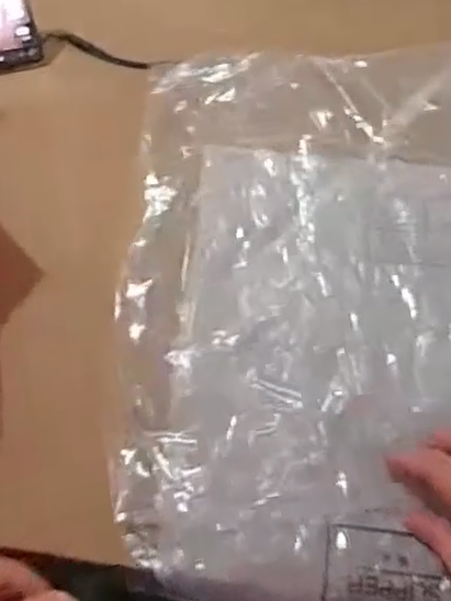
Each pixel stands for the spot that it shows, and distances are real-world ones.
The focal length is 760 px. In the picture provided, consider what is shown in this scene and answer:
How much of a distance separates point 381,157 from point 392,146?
0.01 meters

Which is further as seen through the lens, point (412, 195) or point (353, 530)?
point (412, 195)

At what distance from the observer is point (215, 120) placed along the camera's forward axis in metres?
0.59

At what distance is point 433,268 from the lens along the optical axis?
1.818 feet

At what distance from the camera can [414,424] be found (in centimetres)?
51.9

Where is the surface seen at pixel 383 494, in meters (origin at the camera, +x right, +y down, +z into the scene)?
(0.100, 0.119, 0.511)

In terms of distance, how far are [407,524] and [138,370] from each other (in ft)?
0.65

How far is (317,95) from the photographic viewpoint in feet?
1.94

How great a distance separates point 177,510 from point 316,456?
95mm

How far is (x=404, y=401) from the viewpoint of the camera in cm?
52.6

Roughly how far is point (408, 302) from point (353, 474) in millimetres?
124

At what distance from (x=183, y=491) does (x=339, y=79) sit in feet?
1.08

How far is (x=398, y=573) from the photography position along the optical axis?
1.645ft

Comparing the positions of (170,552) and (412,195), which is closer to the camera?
(170,552)

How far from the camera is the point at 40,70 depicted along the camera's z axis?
607 millimetres

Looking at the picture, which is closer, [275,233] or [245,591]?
[245,591]

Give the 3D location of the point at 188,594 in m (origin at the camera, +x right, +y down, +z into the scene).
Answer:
(-0.023, 0.177, 0.505)

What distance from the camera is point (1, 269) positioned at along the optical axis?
0.57m

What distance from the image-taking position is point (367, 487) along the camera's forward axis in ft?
1.68

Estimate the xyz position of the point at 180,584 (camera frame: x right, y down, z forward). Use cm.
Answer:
(-2.8, 17.1, 50.5)

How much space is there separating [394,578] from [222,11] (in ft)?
1.59
